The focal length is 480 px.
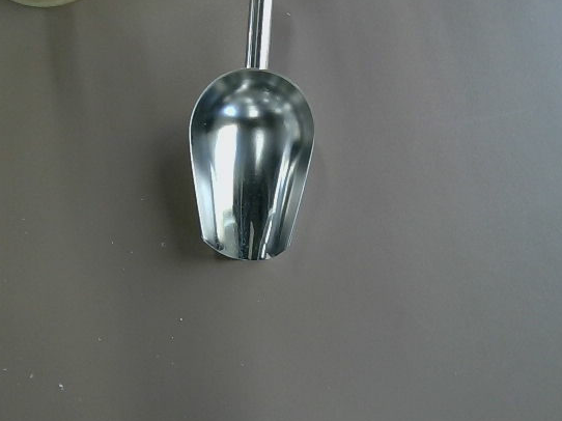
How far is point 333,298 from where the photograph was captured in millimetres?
385

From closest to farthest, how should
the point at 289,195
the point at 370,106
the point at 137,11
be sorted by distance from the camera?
the point at 289,195
the point at 370,106
the point at 137,11

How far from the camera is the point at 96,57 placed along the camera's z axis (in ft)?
1.403

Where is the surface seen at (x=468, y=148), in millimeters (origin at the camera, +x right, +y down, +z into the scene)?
(152, -50, 392)

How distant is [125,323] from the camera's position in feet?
1.295

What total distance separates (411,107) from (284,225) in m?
0.146

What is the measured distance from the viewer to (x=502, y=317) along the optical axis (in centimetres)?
37.3

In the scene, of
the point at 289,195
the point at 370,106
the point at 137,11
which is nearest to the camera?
the point at 289,195

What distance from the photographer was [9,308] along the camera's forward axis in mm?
403

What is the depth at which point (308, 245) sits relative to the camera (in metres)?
0.392

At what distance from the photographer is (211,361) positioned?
0.386 meters

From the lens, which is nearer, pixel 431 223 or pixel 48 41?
pixel 431 223

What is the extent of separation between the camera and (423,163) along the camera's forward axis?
394 millimetres

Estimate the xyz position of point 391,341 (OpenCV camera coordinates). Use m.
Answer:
(0.086, 0.103, 0.377)

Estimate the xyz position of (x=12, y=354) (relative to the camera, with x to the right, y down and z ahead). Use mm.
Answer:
(-224, 120, 398)

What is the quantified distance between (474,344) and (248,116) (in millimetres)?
250

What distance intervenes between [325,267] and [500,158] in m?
0.167

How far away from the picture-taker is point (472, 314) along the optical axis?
37.5 centimetres

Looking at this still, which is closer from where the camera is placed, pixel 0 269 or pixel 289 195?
pixel 289 195

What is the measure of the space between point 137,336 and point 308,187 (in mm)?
187

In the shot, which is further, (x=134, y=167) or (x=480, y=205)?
(x=134, y=167)

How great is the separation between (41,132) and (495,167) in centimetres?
38.8

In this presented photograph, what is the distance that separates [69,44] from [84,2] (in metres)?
0.041
